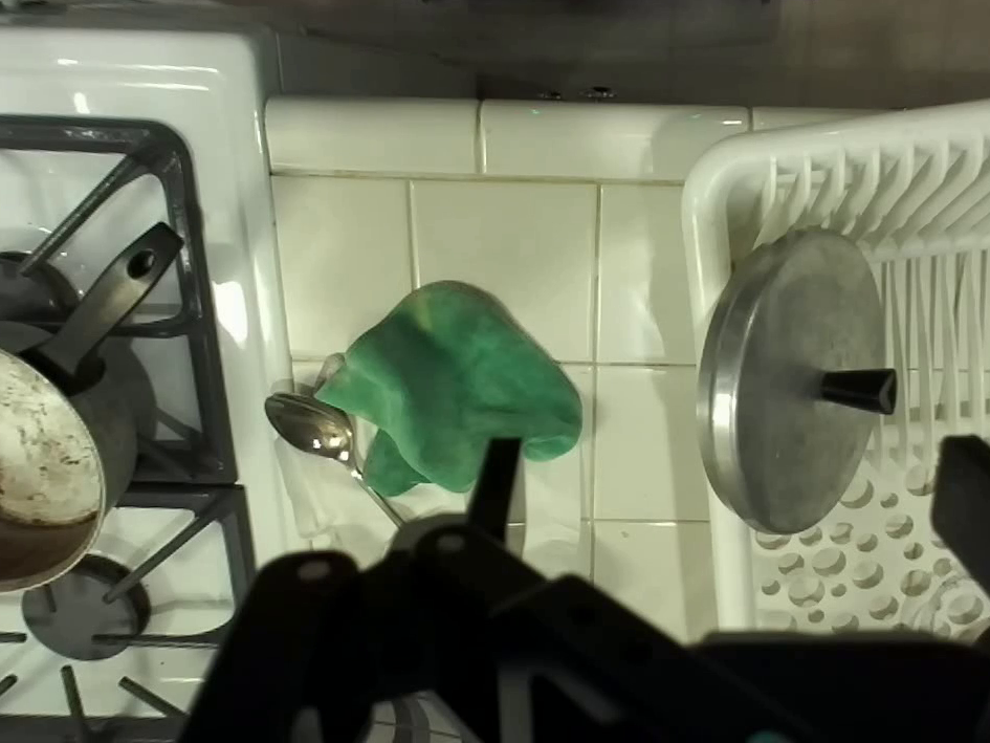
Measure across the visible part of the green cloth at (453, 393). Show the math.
True size ~ 12.2 cm
Edges: (370, 444), (538, 343)
Size in the image = sqrt((538 - 370)**2 + (444 - 343)**2) = 196 px
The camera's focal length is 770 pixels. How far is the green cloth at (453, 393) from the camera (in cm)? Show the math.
Distance from the camera = focal length * true size / size in the image = 770 * 12.2 / 196 = 47.9 cm
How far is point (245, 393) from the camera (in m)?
0.499
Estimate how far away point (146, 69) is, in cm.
43.1
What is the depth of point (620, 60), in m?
1.058
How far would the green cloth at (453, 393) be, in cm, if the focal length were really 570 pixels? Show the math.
Distance from the camera = focal length * true size / size in the image = 570 * 12.2 / 196 = 35.5 cm
